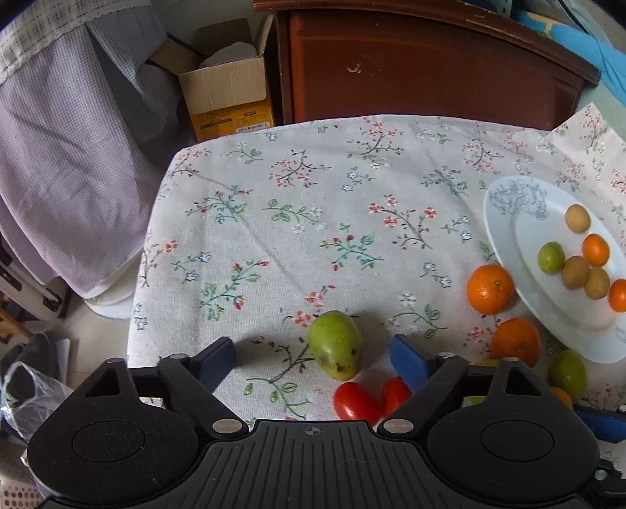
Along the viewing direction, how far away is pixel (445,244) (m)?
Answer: 0.201 meters
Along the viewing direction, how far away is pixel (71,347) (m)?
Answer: 0.479 meters
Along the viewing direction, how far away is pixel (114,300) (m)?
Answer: 0.477 meters
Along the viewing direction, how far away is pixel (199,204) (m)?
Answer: 0.227 meters
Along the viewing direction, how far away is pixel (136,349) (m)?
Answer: 0.154 meters
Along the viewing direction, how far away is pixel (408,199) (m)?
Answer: 0.229 meters
